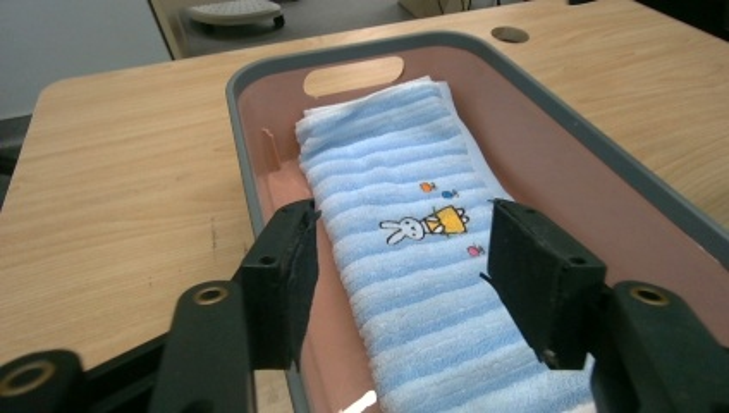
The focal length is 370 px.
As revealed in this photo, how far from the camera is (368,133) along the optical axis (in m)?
0.304

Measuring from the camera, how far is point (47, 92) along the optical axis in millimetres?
395

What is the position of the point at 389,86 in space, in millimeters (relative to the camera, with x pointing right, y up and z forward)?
(20, 100, 312)

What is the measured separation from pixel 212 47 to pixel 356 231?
5.637 feet

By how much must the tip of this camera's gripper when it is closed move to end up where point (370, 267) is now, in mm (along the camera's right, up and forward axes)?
(-6, -30, 119)

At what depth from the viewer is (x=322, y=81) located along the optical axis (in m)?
0.410

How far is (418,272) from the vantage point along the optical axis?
23.0 cm

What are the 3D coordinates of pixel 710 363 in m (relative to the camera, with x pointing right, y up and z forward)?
(0.047, -0.021, 0.051)

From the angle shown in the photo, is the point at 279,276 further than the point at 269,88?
No

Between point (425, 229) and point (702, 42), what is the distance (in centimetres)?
50.5

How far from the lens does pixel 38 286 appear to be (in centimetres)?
24.4

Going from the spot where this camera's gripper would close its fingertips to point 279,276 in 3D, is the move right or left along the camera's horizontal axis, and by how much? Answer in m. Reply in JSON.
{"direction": "left", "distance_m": 0.025}

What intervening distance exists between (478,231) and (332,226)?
10.0 centimetres

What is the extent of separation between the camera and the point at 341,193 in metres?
0.271

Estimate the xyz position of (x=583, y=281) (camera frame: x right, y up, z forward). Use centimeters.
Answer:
(4.1, -1.4, 7.0)

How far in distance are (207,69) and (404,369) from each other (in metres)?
0.392

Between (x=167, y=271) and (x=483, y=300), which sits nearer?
(x=483, y=300)

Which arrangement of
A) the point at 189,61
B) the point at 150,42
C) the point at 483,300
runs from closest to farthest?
the point at 483,300
the point at 189,61
the point at 150,42

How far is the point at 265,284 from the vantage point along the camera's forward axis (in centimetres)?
7.0

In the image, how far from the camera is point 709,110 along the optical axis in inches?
14.82

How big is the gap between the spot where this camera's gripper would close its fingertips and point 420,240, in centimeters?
13.7

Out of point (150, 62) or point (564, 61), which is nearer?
point (564, 61)

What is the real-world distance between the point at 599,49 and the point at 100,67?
139.3 centimetres

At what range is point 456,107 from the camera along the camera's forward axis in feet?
1.066

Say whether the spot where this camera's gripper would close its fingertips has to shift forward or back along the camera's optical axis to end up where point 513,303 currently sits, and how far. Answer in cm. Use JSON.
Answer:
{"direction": "back", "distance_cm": 2.5}

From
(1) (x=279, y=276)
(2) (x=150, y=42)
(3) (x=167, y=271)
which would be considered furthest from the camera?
(2) (x=150, y=42)
